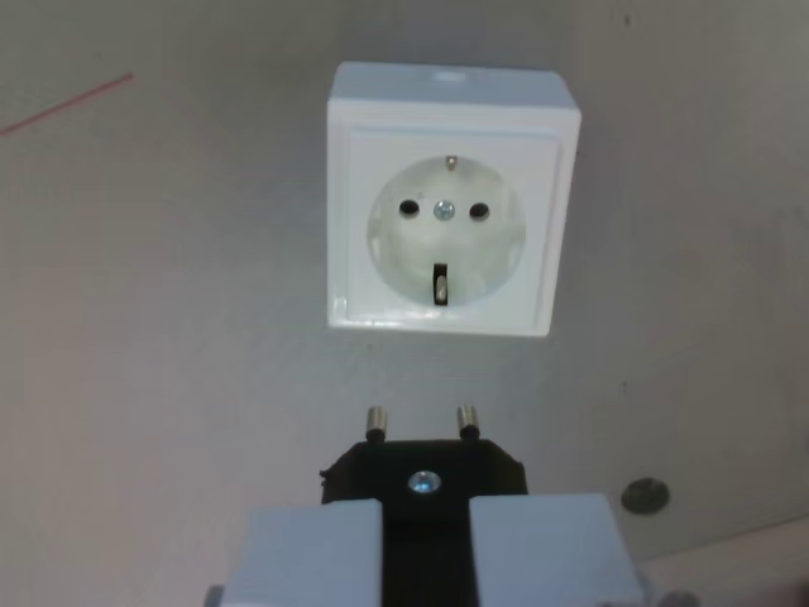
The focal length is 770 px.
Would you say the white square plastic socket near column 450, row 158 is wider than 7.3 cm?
Nope
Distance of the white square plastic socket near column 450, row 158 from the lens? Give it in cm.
18.3 cm
